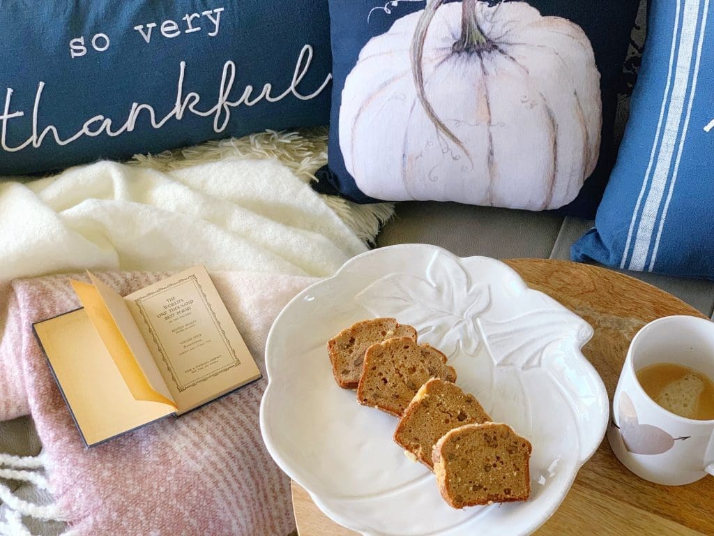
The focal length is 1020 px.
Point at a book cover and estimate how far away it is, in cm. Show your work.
Pixel: (144, 354)
Endpoints: (52, 370), (238, 334)
Span in pixels = sqrt((238 - 52)**2 + (370 - 334)**2) = 189 px
Real span ~ 19.5 cm
Distance = focal length * real span / span in pixels = 1020 * 19.5 / 189 = 105.2 cm
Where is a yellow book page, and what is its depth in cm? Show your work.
Pixel: (191, 337)
Endpoints: (160, 281), (224, 393)
Span in pixels = sqrt((224 - 160)**2 + (393 - 281)**2) = 129 px
Real span ~ 13.4 cm
Distance = focal length * real span / span in pixels = 1020 * 13.4 / 129 = 106.0 cm
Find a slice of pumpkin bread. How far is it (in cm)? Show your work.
Pixel: (482, 465)
Endpoints: (434, 467), (528, 464)
Span in pixels = sqrt((528 - 434)**2 + (467 - 464)**2) = 94 px
Real span ~ 7.9 cm
Distance = focal length * real span / span in pixels = 1020 * 7.9 / 94 = 85.7 cm
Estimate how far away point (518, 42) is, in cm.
101.0
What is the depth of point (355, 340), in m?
0.943
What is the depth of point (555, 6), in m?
1.004
